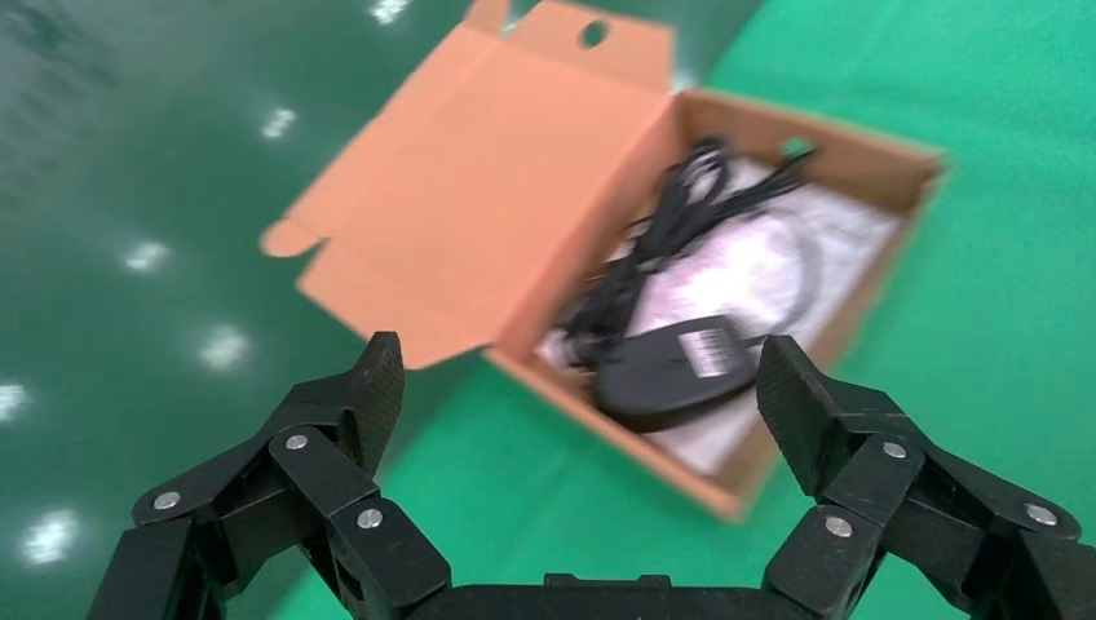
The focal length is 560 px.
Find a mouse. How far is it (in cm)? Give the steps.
Position in the image: (671, 368)
Endpoints: (594, 391), (751, 346)
Apparent span = √((751 − 594)² + (391 − 346)²) = 163 px
Actual span ≈ 9.9 cm
Depth = focal length × actual span ÷ apparent span = 560 × 9.9 ÷ 163 = 34.0 cm
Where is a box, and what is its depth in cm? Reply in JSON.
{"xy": [645, 446], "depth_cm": 32.5}
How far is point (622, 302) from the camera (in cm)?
37.8
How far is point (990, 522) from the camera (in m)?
0.091
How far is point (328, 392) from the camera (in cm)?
12.4
